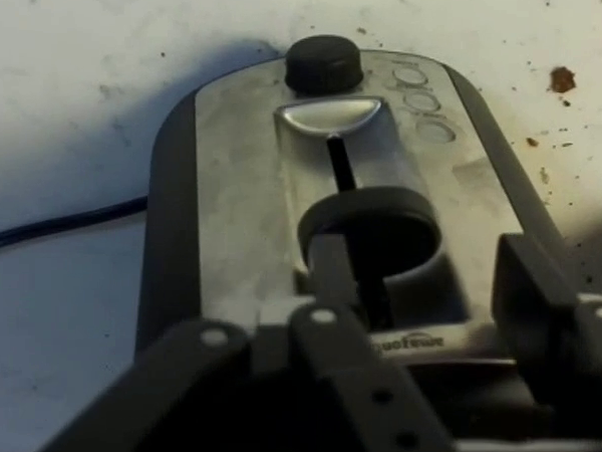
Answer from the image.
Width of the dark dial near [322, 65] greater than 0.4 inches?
Yes

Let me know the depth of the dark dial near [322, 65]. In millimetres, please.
259 millimetres

